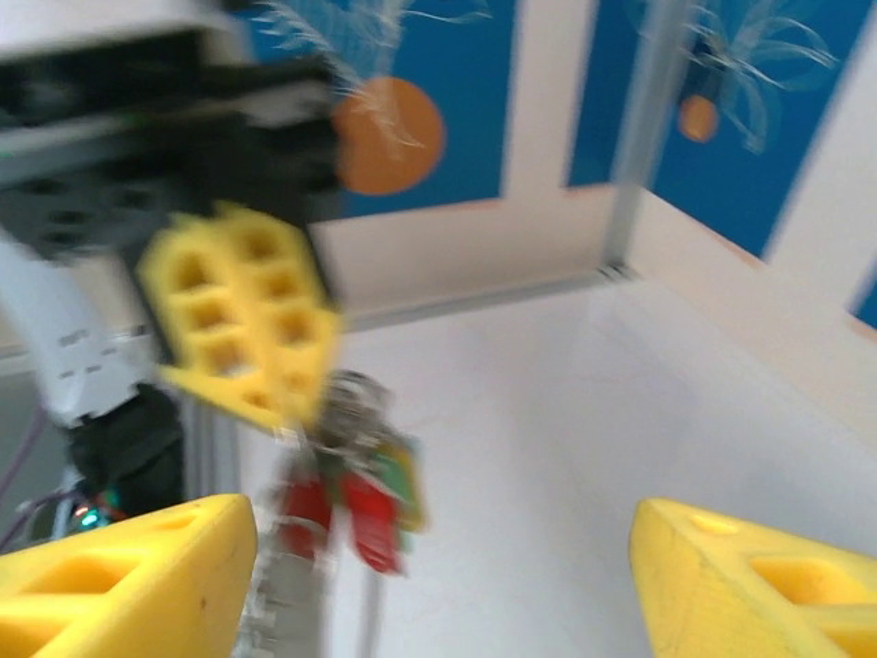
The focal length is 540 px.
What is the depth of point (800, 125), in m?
0.64
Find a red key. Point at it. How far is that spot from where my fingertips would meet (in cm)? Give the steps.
Where the fingertips would meet: at (443, 521), depth ≈ 9.4 cm
Red key: at (370, 503), depth ≈ 17.6 cm
Ahead = object depth - fingertip depth = 17.6 - 9.4 = 8.2 cm
Right of the fingertips ≈ -2.3 cm
Down from the fingertips ≈ 2.3 cm
Straight-line distance = sqrt(ahead^2 + right^2 + down^2) = sqrt(8.2^2 + (-2.3)^2 + 2.3^2) = 8.8 cm
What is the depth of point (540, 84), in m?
0.77
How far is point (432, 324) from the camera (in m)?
0.80
